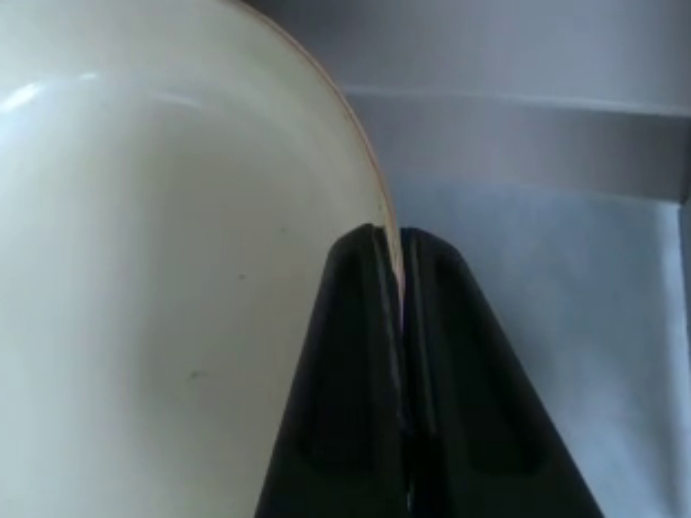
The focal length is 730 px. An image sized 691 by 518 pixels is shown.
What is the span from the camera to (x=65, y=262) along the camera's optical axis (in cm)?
18.2

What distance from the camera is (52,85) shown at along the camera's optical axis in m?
0.185

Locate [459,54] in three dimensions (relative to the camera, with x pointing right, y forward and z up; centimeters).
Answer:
(8.5, 53.9, 15.1)

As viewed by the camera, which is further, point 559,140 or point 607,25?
point 559,140

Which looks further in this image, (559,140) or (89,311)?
(559,140)

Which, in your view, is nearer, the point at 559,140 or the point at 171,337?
the point at 171,337

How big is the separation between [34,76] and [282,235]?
0.253ft

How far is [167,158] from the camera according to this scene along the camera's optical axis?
0.180 meters

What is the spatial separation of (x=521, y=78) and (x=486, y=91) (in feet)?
0.087

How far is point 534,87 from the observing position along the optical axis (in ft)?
1.707

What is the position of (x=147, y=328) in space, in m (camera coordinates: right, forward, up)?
(-0.048, 0.176, -0.017)

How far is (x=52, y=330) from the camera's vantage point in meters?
0.180

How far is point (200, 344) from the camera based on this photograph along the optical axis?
0.173 metres

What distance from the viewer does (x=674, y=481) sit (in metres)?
0.835

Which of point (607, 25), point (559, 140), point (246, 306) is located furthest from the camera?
point (559, 140)

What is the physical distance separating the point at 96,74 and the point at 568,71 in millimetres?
409

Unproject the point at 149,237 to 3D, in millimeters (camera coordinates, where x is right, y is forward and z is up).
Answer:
(-48, 179, 5)

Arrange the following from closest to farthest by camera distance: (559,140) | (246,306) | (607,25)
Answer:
(246,306) < (607,25) < (559,140)

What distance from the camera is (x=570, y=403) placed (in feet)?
2.860

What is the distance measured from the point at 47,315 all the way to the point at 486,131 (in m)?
0.687

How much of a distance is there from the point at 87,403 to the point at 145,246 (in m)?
0.041

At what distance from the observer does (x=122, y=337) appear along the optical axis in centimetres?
17.7

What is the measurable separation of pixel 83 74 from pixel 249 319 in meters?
0.076
